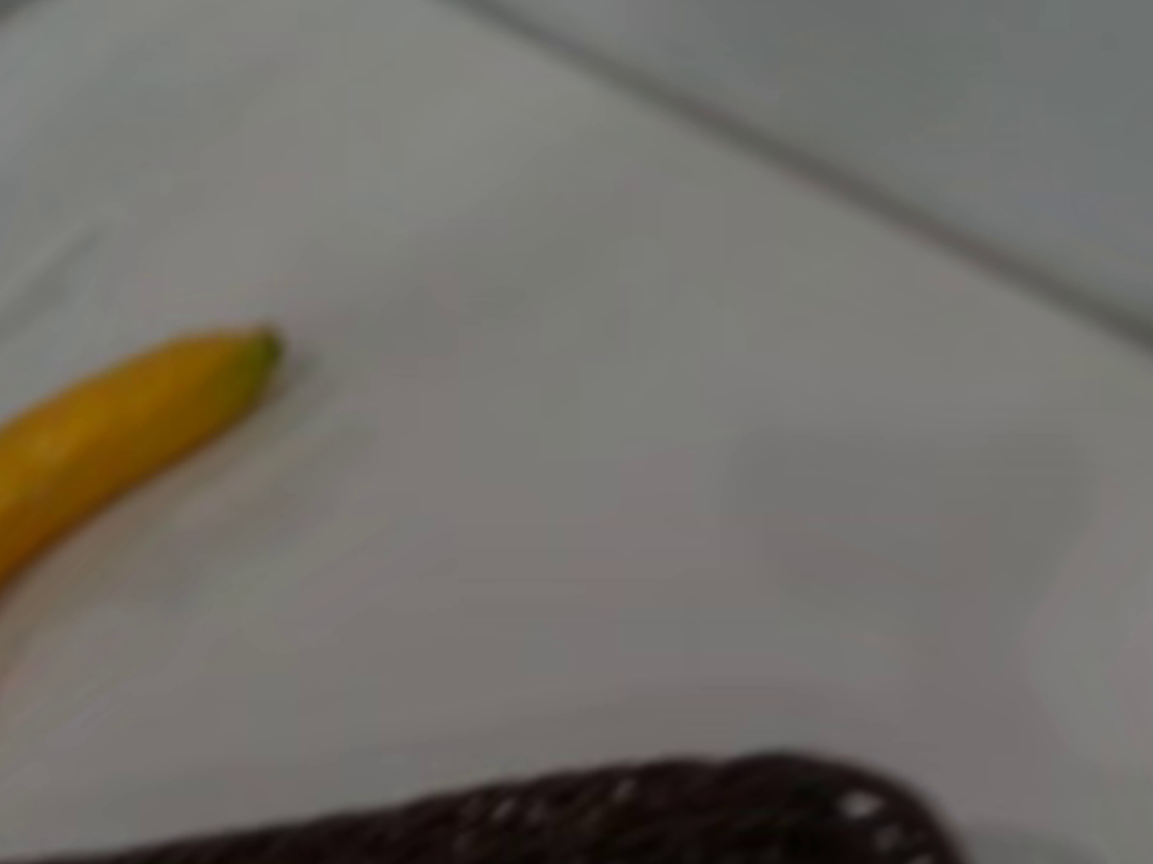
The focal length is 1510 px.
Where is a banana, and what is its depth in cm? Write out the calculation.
Position in the image: (104, 439)
Edges: (66, 388), (138, 487)
Size in the image = sqrt((138 - 66)**2 + (487 - 388)**2) = 122 px
Real size ~ 3.8 cm
Distance = focal length * real size / size in the image = 1510 * 3.8 / 122 = 47.0 cm
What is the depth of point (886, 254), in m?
0.50
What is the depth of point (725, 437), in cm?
46.6
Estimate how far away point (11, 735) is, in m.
0.44
